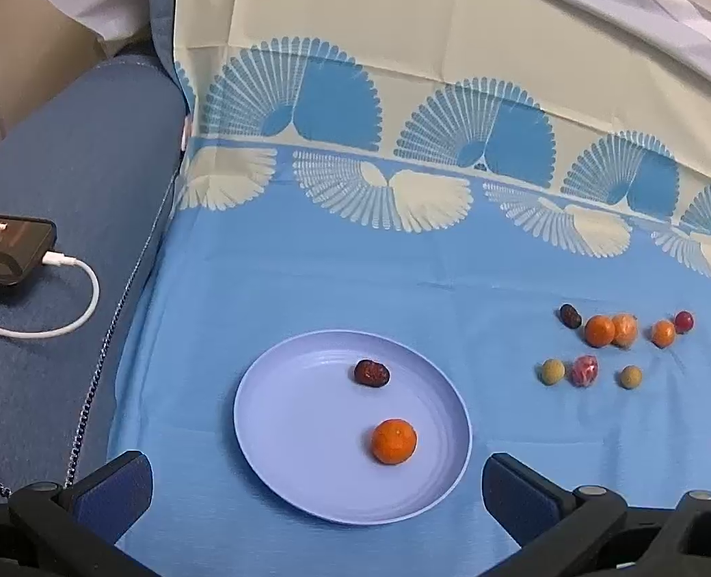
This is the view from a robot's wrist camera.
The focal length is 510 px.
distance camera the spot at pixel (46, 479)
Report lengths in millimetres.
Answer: It's about 264 millimeters away.
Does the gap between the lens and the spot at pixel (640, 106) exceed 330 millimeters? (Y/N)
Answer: Y.
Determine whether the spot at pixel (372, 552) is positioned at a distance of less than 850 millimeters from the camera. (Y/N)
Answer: Y.
